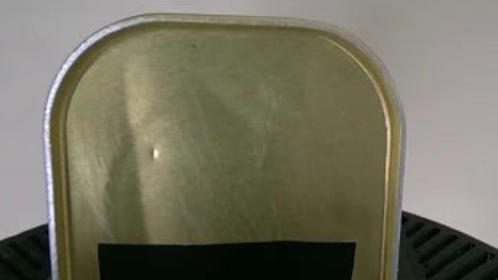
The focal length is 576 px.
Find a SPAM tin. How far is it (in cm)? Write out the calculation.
Location: (227, 161)
Edge pixels: (53, 277), (396, 277)
Size in pixels = 396 - 53 = 343 px
Real size ≈ 5.4 cm
Depth = focal length × real size / size in pixels = 576 × 5.4 / 343 = 9.1 cm
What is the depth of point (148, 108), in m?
0.090
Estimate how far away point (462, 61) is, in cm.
30.0
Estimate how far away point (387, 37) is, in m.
0.297
